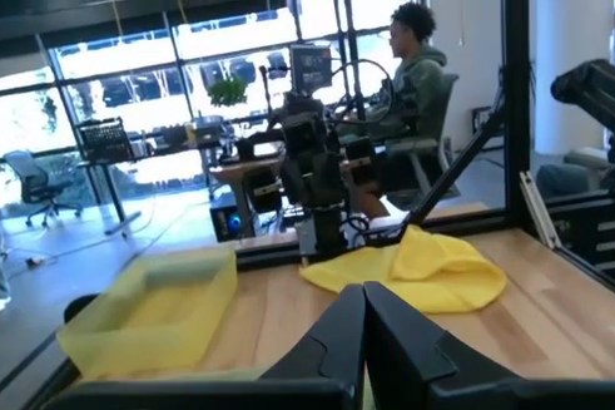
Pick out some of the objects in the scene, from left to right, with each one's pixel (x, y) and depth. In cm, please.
1. office chair: [36, 186]; 419.0 cm
2. yellow translucent bin: [163, 312]; 67.8 cm
3. green hanging plant: [231, 92]; 306.7 cm
4. yellow cloth: [434, 273]; 64.9 cm

